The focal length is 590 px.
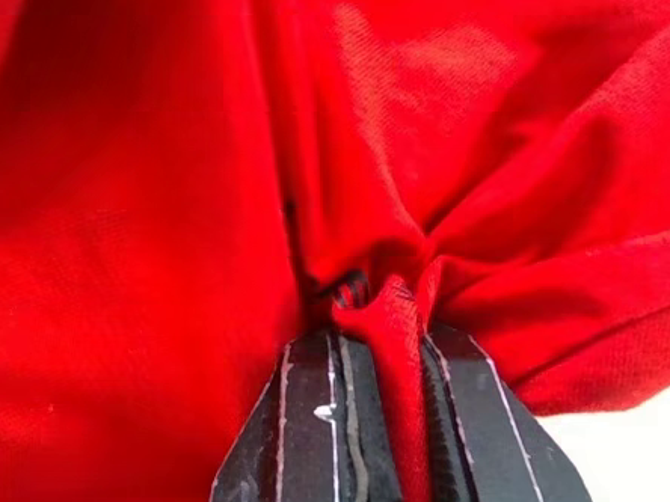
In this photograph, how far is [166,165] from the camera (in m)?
0.085

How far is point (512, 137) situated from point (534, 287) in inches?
1.04

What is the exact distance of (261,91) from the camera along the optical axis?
81 mm

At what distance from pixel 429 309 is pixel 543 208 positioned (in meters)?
0.026

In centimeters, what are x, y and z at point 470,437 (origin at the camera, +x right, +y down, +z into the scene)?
(1.5, 2.1, 6.5)

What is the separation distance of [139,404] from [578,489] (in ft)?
0.202

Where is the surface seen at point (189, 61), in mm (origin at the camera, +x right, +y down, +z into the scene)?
(-20, -26, 80)

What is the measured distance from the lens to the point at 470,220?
0.306ft

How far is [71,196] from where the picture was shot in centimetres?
8.9

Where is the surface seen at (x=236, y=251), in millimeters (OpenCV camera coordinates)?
(-14, 0, 84)

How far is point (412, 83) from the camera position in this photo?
95 millimetres

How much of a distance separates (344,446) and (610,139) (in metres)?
0.064

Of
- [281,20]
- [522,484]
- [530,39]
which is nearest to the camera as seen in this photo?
[522,484]

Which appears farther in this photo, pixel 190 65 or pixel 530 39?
pixel 530 39

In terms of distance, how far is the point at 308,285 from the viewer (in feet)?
0.286

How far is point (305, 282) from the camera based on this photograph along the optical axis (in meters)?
0.087

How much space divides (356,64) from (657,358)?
0.063 m

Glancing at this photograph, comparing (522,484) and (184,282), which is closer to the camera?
(522,484)

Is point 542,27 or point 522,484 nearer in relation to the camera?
point 522,484

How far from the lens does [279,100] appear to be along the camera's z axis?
0.084 metres

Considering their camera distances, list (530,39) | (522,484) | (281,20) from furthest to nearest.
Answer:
(530,39) > (281,20) > (522,484)

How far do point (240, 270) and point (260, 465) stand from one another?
0.099ft

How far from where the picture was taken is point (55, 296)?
0.291 feet
